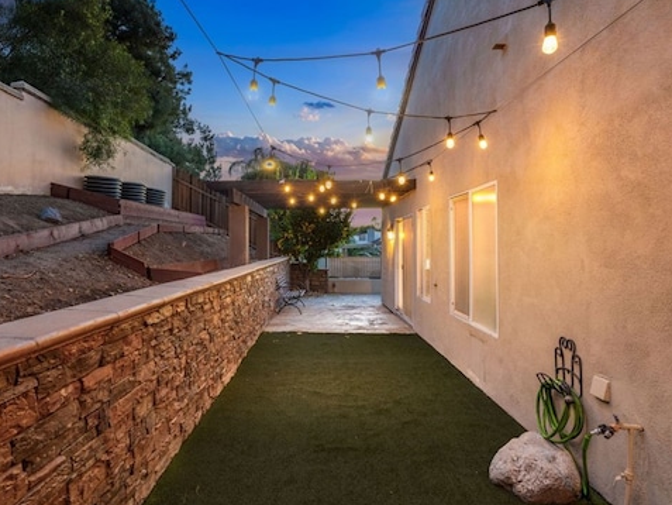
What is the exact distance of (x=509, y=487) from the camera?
2794 millimetres

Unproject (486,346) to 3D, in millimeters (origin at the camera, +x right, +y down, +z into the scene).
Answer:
(1660, 1040, 4519)

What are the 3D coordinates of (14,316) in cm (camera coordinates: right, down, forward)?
(-225, 45, 259)

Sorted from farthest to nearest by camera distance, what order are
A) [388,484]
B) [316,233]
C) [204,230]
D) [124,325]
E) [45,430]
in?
[316,233] → [204,230] → [388,484] → [124,325] → [45,430]

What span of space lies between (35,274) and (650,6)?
16.2 feet

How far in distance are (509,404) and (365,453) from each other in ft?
5.47

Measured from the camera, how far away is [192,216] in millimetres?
10477

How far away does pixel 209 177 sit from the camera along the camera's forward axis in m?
20.1

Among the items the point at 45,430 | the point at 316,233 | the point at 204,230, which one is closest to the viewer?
the point at 45,430

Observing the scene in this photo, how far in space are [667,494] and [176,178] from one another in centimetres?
1178

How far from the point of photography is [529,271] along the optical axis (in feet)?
12.0

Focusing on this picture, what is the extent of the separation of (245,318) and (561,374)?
3.99 m

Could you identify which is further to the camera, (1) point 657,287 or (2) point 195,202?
(2) point 195,202

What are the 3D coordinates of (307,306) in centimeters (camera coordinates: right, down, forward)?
(-78, 143, 1034)

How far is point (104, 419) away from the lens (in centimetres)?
198

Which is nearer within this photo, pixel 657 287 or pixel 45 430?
pixel 45 430

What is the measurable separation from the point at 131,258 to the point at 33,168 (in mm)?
3690

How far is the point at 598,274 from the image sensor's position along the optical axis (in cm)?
274

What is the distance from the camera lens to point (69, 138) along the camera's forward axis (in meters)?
7.28

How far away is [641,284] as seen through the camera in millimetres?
2370

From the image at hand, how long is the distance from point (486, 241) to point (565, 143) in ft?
5.99

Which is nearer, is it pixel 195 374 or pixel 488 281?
pixel 195 374

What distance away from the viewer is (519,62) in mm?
3753
